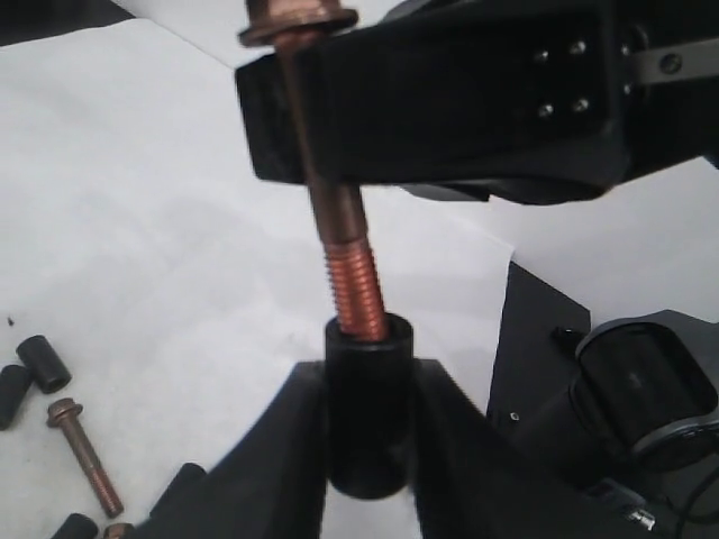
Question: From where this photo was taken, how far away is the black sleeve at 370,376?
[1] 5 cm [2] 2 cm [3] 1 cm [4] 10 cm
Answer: 4

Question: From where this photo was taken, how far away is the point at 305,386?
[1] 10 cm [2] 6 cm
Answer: 1

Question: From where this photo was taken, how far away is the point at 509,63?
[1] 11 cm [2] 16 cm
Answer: 1

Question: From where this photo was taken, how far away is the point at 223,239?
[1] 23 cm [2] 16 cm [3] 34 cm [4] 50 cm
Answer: 4

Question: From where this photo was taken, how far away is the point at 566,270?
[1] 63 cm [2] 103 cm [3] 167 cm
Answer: 1

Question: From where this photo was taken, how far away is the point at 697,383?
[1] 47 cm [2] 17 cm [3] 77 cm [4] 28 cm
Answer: 4

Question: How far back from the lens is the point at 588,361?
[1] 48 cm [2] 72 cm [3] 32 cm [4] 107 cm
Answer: 3

